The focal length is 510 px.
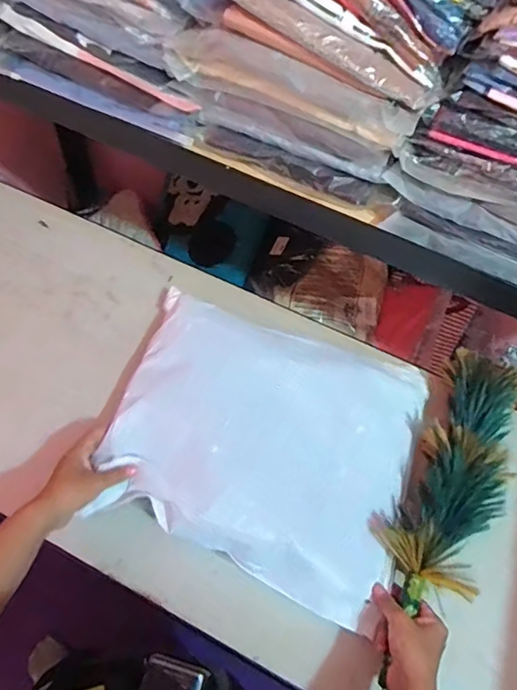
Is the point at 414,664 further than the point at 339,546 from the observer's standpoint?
No

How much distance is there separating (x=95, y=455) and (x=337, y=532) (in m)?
0.30

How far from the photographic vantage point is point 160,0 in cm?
63.5

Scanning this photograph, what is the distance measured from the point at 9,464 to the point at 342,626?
0.45 meters

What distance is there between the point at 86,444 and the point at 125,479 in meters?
0.06

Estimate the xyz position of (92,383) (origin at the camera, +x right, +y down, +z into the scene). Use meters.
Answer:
(-0.235, 0.054, 0.725)

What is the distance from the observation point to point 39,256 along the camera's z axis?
2.751ft

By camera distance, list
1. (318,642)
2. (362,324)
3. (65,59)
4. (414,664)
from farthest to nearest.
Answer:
(362,324) > (65,59) > (318,642) > (414,664)

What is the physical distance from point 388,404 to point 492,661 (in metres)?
0.31

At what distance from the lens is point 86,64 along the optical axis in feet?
2.28

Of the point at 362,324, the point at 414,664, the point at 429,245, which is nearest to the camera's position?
the point at 414,664

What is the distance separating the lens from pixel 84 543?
0.59 m

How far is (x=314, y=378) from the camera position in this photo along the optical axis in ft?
2.23

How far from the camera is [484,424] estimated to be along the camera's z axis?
0.65m

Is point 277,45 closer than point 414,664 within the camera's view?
No

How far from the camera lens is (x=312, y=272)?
46.44 inches

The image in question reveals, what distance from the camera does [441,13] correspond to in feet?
1.79

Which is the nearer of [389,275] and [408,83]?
[408,83]

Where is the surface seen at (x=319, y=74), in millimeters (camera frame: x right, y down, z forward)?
(73, -322, 609)

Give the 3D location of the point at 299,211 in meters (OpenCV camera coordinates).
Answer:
(0.096, -0.309, 1.181)

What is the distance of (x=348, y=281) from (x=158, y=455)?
70.3cm

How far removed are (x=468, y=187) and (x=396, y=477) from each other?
37.0cm

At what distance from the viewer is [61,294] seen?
80.8 cm
